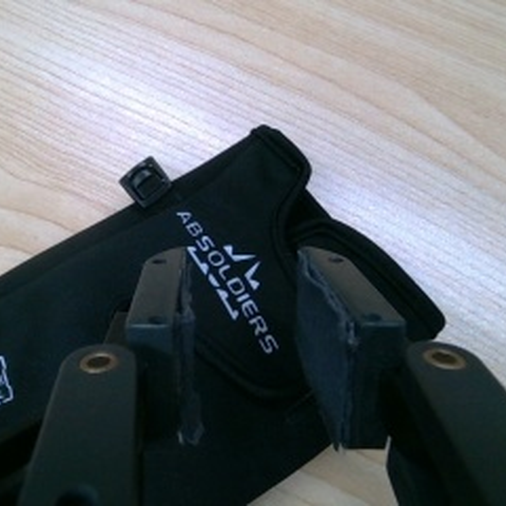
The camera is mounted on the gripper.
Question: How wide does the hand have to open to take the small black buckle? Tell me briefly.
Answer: The small black buckle: about 0.014 m.

